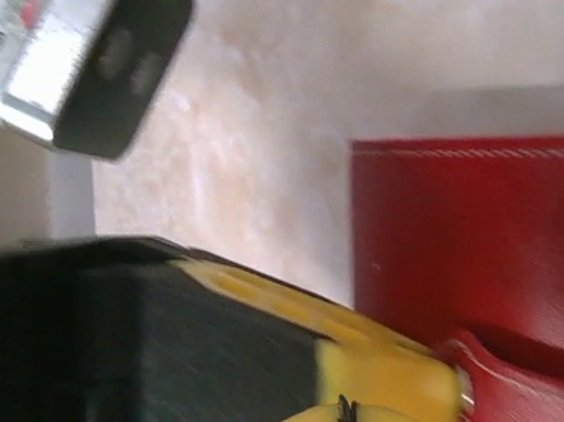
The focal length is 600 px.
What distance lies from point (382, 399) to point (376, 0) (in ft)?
0.365

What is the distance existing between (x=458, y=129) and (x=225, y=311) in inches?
2.96

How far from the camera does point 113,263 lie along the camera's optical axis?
0.133 metres

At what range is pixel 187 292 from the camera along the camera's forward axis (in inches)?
4.17

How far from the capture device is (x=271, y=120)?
22.9cm

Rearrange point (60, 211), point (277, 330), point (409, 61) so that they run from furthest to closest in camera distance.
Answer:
point (60, 211)
point (409, 61)
point (277, 330)

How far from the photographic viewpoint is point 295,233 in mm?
220

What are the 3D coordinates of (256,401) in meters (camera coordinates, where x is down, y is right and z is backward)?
(0.033, -0.004, -0.105)

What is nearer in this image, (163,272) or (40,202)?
(163,272)

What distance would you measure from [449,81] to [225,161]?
0.143 m

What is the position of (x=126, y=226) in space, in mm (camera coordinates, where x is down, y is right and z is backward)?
(11, -108, -436)

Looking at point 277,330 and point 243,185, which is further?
point 243,185

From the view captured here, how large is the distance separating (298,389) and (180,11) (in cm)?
8.0

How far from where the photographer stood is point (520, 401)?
0.352 ft

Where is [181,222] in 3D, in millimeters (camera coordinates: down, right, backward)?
(6, -53, -330)

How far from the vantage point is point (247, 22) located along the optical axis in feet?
0.788

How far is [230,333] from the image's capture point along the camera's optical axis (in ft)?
0.345

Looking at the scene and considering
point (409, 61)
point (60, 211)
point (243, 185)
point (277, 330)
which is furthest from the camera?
point (60, 211)

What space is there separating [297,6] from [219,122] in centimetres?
8.1

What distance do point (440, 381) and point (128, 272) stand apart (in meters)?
0.065

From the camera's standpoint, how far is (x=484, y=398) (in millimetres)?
115

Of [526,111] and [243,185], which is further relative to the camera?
[243,185]

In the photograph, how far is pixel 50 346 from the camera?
11.1 centimetres
